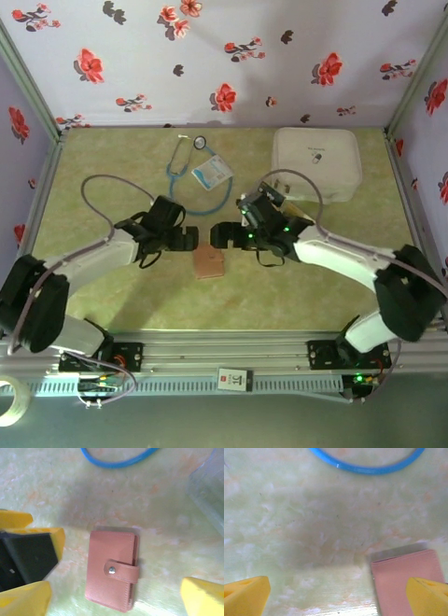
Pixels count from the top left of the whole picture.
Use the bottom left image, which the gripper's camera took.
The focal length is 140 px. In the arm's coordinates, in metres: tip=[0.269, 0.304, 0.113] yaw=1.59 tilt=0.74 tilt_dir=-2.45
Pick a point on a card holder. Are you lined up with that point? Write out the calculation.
Card holder: at (110, 570)
Spot straight below the gripper: (153, 567)
Error right in the image: about -0.054 m
Error up in the image: about -0.005 m
Image right, in the arm's axes = (cos(yaw), sin(yaw)) = (cos(1.59), sin(1.59)) = (-0.019, 1.000)
Image up, in the arm's axes = (-sin(yaw), cos(yaw)) = (-1.000, -0.019)
Move = error right * image right + error up * image up = -0.054 * (-0.019, 1.000) + (-0.005) * (-1.000, -0.019) = (0.006, -0.054) m
Target = tip + move = (0.269, 0.304) + (0.006, -0.054) = (0.275, 0.250) m
Length of the move = sqrt(0.006^2 + (-0.054)^2) = 0.054 m
Lined up (within 0.02 m)? 0.054 >= 0.02, so no
